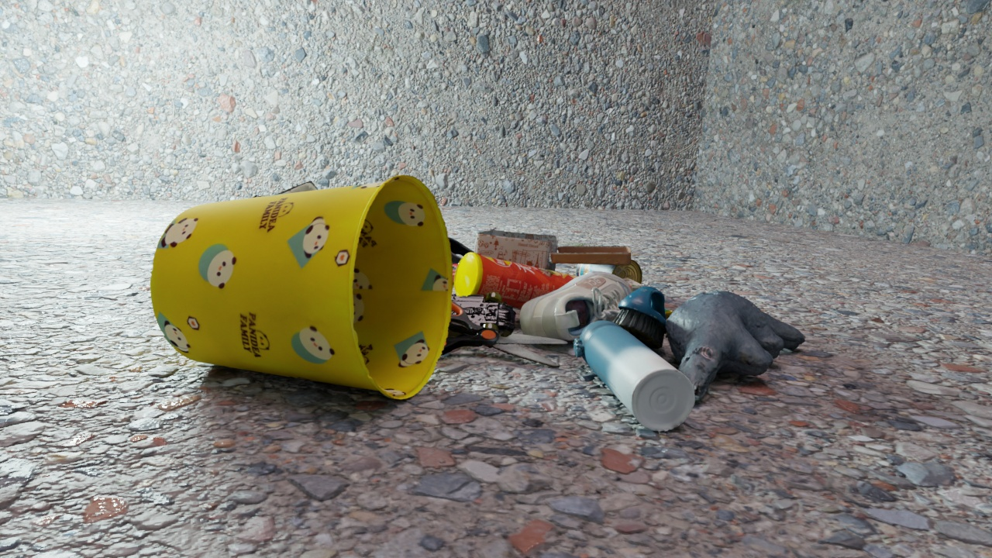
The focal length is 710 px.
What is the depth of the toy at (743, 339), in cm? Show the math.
Edges: (679, 370), (789, 324)
Physical size across the line of sight ≈ 15.2 cm
Apparent size = √((789 - 679)² + (370 - 324)²) = 119 px
Distance from the camera = focal length · physical size / apparent size = 710 · 15.2 / 119 = 90.7 cm
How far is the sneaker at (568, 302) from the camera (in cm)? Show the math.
Edges: (522, 332), (627, 281)
Physical size across the line of sight ≈ 16.8 cm
Apparent size = √((627 - 522)² + (332 - 281)²) = 117 px
Distance from the camera = focal length · physical size / apparent size = 710 · 16.8 / 117 = 101.9 cm
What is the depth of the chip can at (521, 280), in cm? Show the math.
Edges: (456, 263), (563, 285)
Physical size across the line of sight ≈ 16.5 cm
Apparent size = √((563 - 456)² + (285 - 263)²) = 109 px
Distance from the camera = focal length · physical size / apparent size = 710 · 16.5 / 109 = 107.5 cm
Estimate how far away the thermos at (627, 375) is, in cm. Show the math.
Edges: (579, 335), (686, 418)
Physical size across the line of sight ≈ 14.9 cm
Apparent size = √((686 - 579)² + (418 - 335)²) = 135 px
Distance from the camera = focal length · physical size / apparent size = 710 · 14.9 / 135 = 78.4 cm
